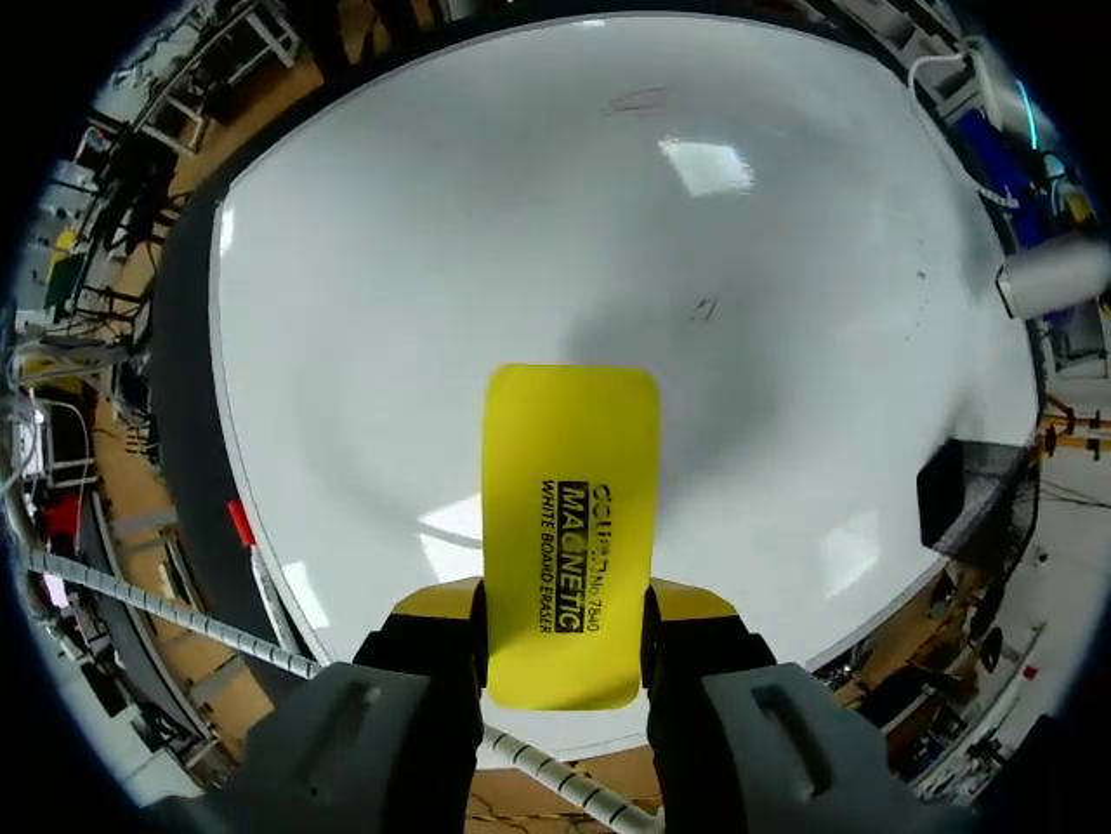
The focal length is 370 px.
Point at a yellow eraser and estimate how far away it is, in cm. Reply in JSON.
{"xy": [568, 433], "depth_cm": 9.1}
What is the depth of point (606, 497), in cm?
9.1
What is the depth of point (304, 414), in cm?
19.0
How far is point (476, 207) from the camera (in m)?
0.182
